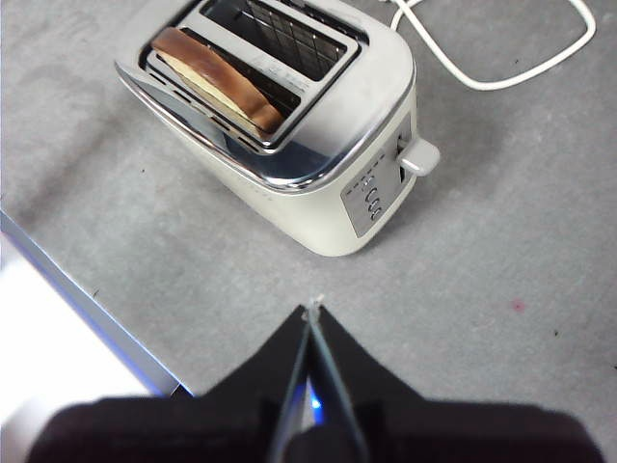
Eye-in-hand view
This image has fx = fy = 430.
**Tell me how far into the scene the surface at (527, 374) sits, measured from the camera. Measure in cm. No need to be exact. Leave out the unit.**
38

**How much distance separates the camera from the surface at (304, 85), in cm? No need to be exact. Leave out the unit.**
31

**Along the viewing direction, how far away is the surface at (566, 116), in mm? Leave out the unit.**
452

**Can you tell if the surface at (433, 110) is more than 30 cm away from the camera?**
Yes

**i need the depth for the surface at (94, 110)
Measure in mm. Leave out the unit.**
607

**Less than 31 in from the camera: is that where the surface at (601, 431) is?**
Yes

